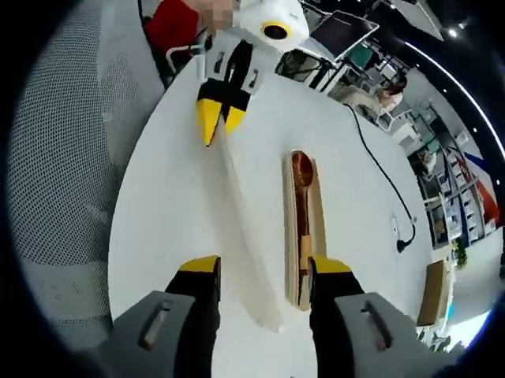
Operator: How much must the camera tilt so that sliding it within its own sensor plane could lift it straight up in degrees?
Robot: 58
